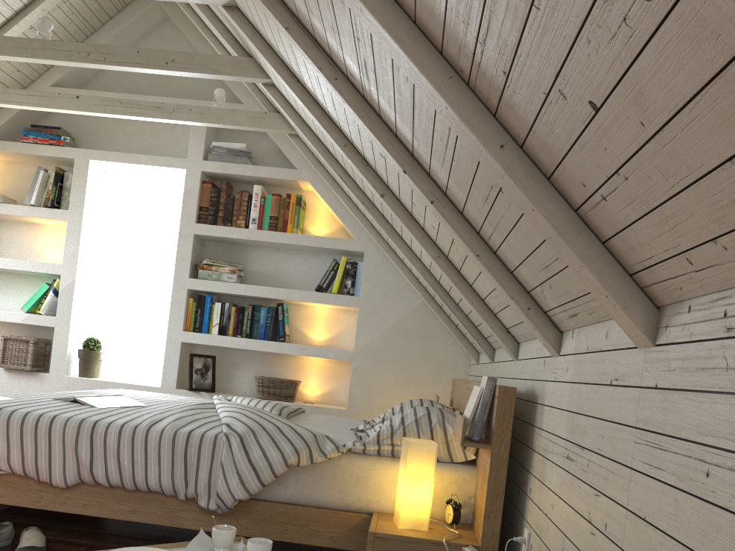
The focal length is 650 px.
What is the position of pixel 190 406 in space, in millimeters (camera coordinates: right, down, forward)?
(-707, 522, 2569)

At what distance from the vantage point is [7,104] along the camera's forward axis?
3.62 metres

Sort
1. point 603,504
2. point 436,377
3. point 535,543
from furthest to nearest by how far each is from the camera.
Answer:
1. point 436,377
2. point 535,543
3. point 603,504

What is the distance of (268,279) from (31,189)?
60.6 inches

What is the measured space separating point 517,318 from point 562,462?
0.58m

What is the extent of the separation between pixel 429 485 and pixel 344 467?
31 centimetres

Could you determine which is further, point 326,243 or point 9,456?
point 326,243

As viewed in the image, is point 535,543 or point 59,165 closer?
point 535,543

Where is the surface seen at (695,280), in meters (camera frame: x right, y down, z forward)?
(0.40, 0.01, 0.79)

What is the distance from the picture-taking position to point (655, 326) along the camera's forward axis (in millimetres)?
943

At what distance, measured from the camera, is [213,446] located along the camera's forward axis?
197cm

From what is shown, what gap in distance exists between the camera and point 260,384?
384 centimetres

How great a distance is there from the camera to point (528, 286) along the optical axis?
152 cm

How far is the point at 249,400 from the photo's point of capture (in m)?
3.00

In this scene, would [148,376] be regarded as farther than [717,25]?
Yes

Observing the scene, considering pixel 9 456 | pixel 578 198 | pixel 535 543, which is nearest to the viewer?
pixel 578 198

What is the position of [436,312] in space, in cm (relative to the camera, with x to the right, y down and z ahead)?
(35, 19, 337)

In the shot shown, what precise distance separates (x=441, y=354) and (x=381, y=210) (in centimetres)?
132

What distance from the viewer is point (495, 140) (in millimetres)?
998

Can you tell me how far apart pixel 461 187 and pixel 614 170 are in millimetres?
654

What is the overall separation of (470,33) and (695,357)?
1.64 ft

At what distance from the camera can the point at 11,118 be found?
13.8 feet

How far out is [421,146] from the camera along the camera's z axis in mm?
1491
